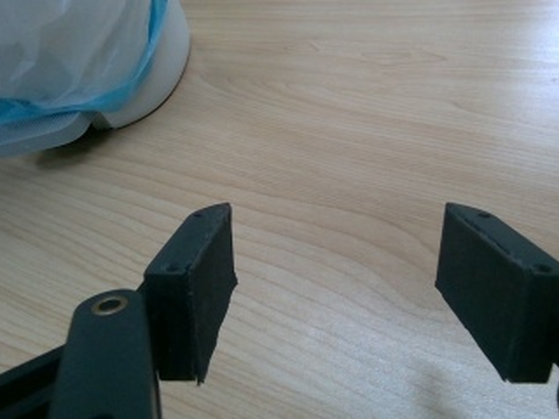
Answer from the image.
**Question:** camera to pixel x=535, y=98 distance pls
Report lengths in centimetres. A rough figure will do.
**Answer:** About 21cm

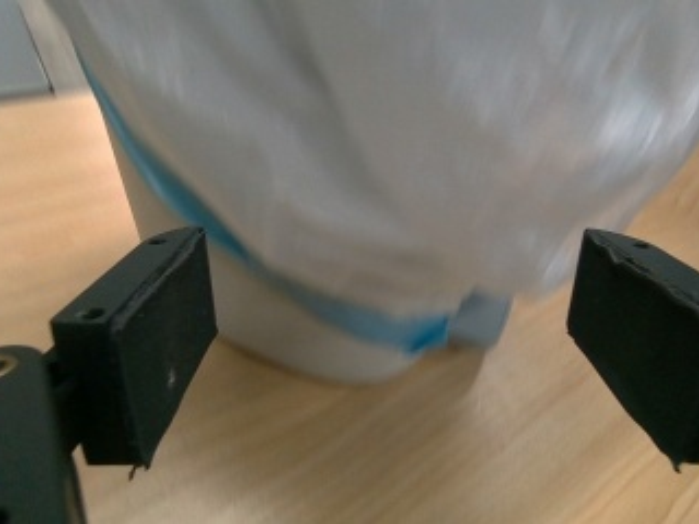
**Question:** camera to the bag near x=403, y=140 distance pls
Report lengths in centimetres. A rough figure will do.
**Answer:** About 12cm

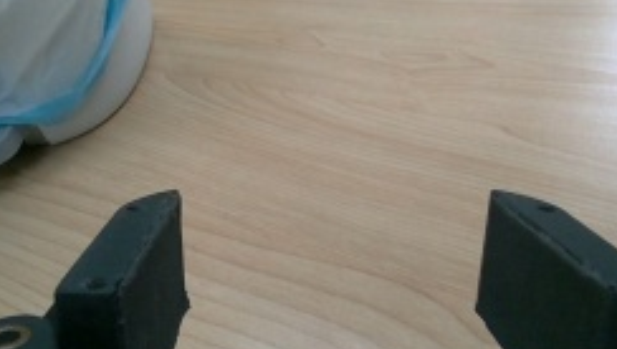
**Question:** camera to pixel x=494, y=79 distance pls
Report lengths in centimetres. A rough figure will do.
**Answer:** About 29cm

